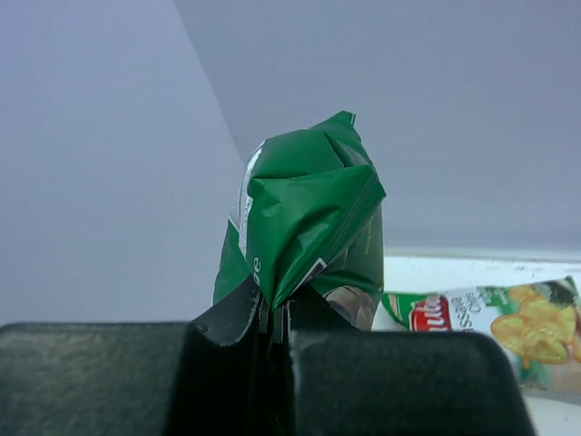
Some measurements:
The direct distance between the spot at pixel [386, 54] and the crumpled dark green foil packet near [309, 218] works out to 43 centimeters.
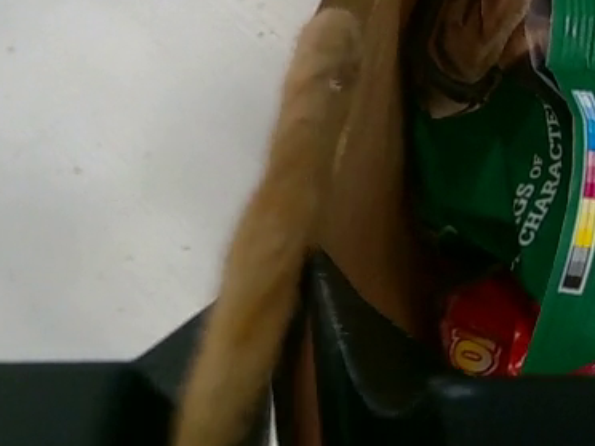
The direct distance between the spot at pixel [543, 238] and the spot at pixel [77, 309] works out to 31 centimeters.
